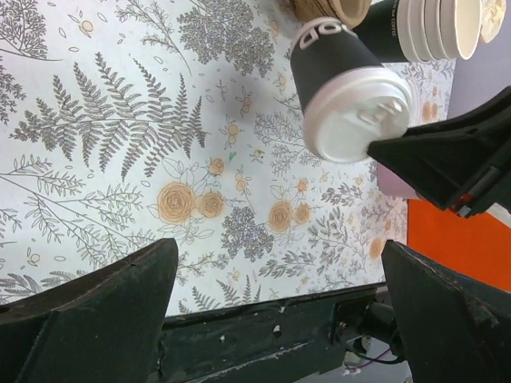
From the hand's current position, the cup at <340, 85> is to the right.
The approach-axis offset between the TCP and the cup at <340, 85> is 5.7 in.
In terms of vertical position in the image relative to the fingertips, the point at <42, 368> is further down.
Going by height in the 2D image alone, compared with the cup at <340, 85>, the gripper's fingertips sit lower.
